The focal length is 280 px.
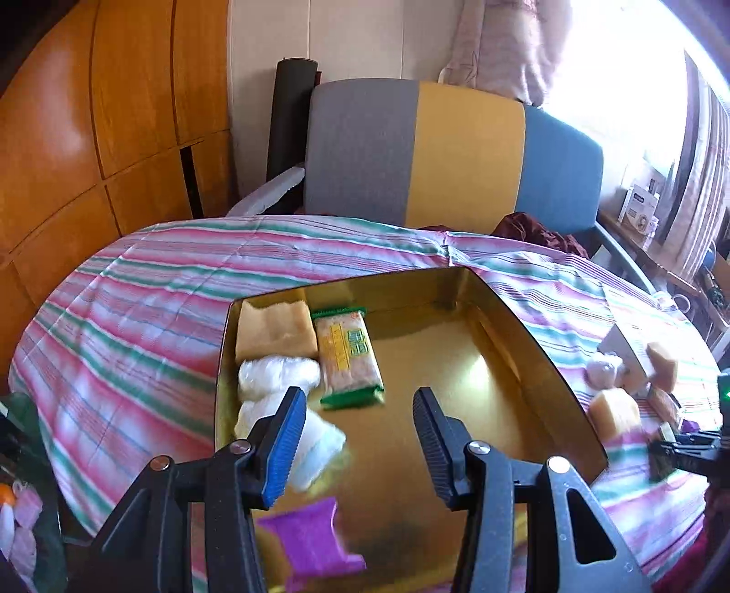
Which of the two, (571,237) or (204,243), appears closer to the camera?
(204,243)

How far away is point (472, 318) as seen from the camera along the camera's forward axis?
0.322m

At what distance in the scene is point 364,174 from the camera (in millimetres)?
881

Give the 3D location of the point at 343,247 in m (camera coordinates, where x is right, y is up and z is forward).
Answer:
(-0.025, 0.116, 0.446)

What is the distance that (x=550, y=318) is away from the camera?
339mm

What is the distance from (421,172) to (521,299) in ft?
2.176

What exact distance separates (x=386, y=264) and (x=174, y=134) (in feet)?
3.354

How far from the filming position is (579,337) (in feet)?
1.037

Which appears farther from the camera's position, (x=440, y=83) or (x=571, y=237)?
(x=440, y=83)

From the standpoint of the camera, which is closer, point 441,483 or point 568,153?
point 441,483

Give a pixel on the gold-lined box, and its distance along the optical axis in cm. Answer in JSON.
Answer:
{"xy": [539, 365], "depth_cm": 22.6}

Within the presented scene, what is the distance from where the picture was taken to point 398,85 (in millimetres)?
702

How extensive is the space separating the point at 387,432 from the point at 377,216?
85.6 cm

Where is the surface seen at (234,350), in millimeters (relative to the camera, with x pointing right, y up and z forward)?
(-116, -29, 244)

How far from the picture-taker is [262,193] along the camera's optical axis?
708 mm

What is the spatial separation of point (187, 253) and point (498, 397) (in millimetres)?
544

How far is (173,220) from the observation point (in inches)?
35.08

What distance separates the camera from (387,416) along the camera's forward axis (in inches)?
9.39
